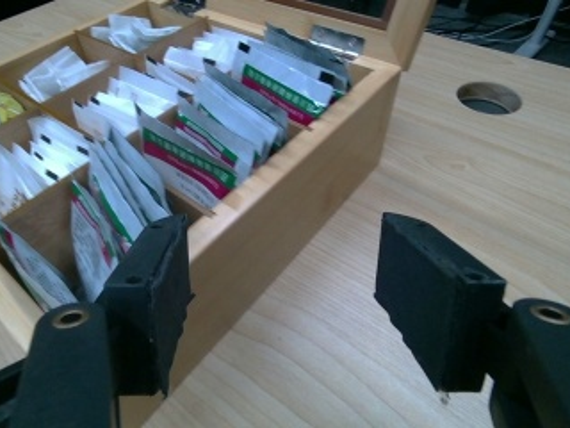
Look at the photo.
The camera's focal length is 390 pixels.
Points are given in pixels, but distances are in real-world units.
Please compute the straight-line distance between point [481, 191] and point [155, 148].
213 millimeters.
What's the depth to point [339, 398]?
183 millimeters.
What's the depth of point [225, 25] in this frame?
276 millimeters.
Give an estimate of the distance between point [225, 25] and point [266, 177].
163 millimeters.
is point [266, 177] more distant from the lens than point [341, 305]
No.
